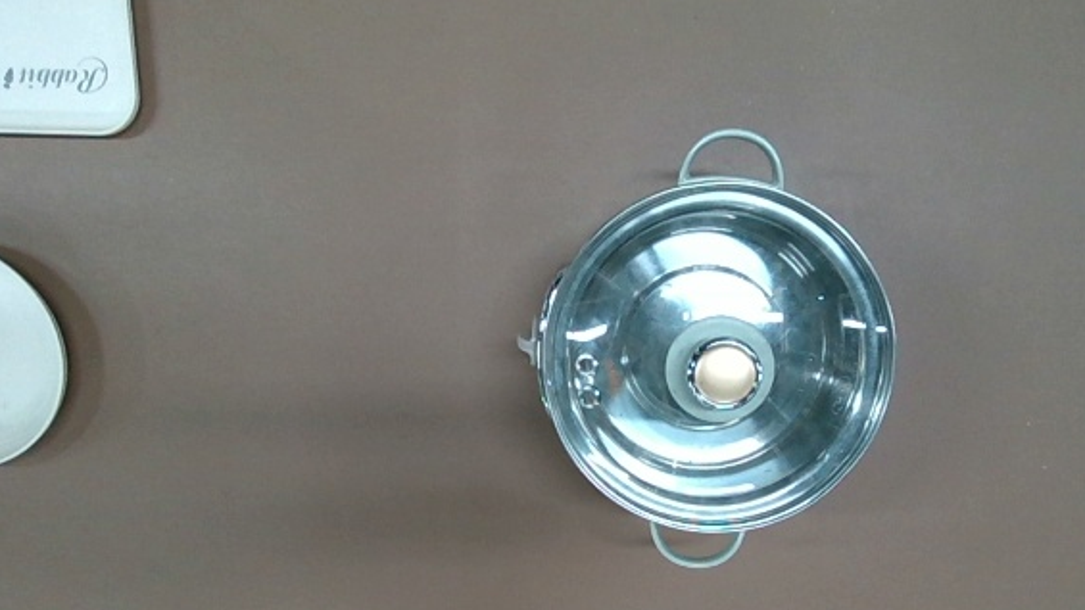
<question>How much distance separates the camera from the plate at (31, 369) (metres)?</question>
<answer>Looks like 0.642 m.</answer>
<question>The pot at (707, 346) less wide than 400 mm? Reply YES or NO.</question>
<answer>YES</answer>
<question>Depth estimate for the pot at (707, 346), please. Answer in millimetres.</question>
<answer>The depth is 461 mm.</answer>
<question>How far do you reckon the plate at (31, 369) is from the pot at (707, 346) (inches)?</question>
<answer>Just about 23.4 in.</answer>
